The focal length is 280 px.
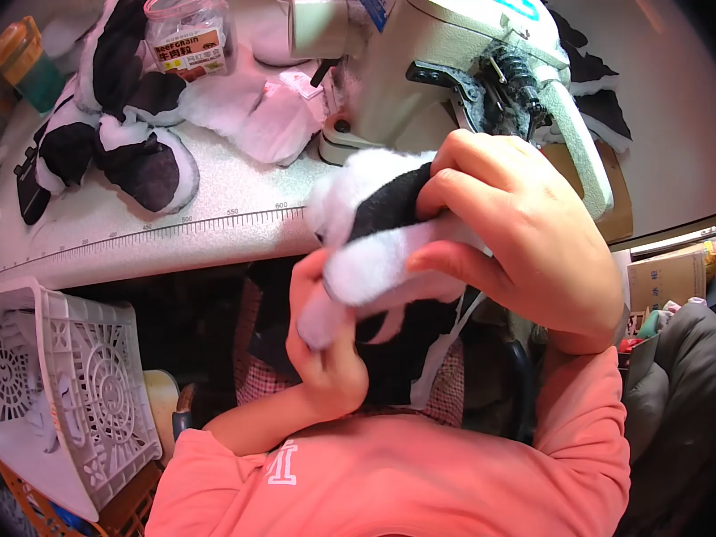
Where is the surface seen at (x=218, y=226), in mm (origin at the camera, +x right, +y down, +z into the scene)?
(-138, -41, 246)

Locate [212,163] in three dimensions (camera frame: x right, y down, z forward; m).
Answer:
(-0.154, -0.113, 0.249)

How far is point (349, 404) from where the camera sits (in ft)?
0.600

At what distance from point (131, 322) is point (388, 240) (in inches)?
20.82

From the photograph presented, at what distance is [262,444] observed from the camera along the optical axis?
22.6 cm

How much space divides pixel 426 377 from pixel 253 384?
0.271 metres

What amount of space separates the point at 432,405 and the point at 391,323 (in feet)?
0.855

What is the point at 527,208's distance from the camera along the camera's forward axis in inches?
3.84

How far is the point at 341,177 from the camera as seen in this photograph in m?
0.131

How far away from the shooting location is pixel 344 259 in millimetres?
130

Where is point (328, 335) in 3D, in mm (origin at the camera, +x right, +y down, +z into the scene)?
(-17, 39, 158)

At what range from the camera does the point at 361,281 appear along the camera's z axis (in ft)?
0.437

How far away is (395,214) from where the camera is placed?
0.160 meters

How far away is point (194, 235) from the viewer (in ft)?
0.785

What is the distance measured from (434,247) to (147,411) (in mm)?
576

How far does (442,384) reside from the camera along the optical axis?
404mm

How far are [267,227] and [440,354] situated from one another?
0.263m
